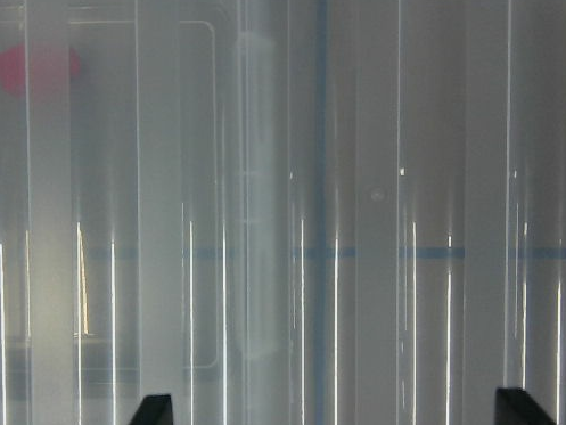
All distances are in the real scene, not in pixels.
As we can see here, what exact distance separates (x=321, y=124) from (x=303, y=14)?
9.9 centimetres

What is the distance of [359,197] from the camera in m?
0.478

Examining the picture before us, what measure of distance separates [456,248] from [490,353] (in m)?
0.103

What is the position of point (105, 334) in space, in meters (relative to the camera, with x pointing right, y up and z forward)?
(-0.159, -0.109, 0.477)

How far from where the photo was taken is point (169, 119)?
470mm

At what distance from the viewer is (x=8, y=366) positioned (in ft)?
1.561

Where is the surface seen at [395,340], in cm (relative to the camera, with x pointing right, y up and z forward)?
(10.3, -11.7, 48.5)

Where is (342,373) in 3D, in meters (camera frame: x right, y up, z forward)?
(0.054, -0.147, 0.485)

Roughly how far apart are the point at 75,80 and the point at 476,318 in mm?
419

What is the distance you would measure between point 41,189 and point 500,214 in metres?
0.412

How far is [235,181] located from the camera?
1.557 ft

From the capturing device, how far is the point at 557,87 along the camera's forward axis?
18.77 inches

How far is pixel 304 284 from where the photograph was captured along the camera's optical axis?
48.0 cm

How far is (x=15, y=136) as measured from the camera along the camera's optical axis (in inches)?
18.38

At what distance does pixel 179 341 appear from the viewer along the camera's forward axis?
0.480 m

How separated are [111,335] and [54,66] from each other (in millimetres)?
242

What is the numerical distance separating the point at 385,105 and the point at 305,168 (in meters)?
0.091

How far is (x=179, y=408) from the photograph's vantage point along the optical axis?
0.482 m
